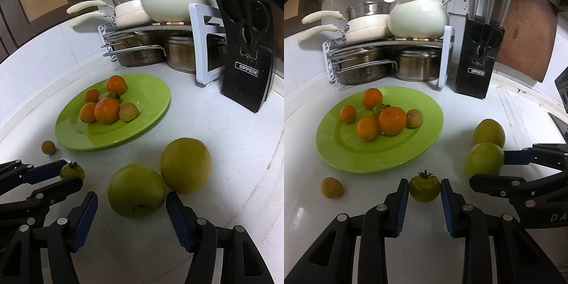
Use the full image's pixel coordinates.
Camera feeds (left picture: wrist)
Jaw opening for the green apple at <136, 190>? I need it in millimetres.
48 millimetres

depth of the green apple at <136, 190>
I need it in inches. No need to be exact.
4 inches

